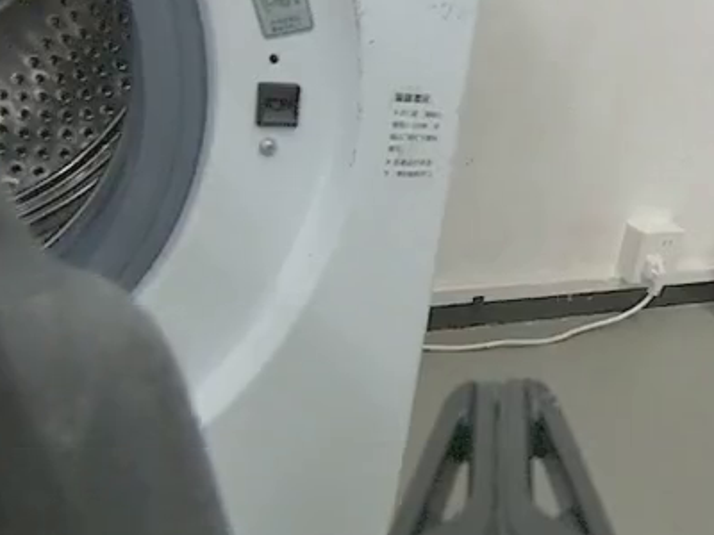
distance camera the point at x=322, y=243 48.3 centimetres
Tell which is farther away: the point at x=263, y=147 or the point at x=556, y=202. The point at x=556, y=202
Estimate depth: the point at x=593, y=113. 116.1 centimetres
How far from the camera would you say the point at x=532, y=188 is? 118.1 centimetres
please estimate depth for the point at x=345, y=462 55.5 centimetres
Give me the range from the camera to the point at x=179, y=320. 48.8 centimetres
